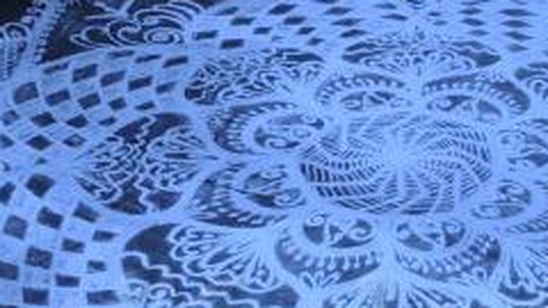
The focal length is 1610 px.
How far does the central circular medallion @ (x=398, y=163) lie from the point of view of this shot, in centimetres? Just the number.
339.4
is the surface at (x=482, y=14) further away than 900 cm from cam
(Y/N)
N
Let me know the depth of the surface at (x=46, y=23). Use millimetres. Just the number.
3901
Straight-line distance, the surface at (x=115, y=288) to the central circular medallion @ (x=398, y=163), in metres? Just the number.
0.709
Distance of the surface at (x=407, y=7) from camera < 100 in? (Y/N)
N
